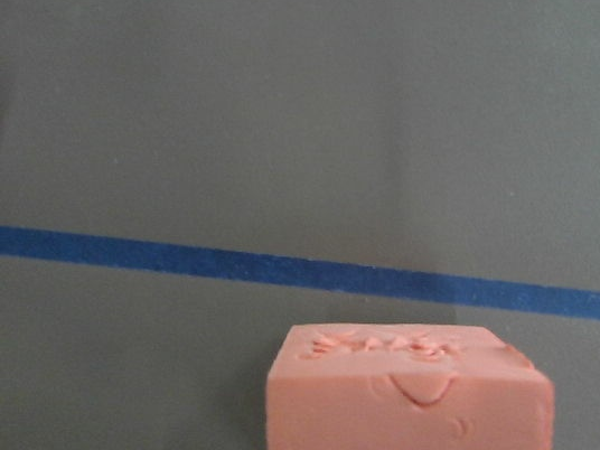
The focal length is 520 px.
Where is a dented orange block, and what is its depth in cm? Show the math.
Location: (349, 387)
Opposite edges: (266, 386), (552, 386)
Size in the image = 552 - 266 = 286 px
Actual size: about 6.2 cm
Distance from the camera = focal length * actual size / size in the image = 520 * 6.2 / 286 = 11.3 cm
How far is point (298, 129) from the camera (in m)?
0.18
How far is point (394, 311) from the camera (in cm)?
17.7
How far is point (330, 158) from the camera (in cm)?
18.1
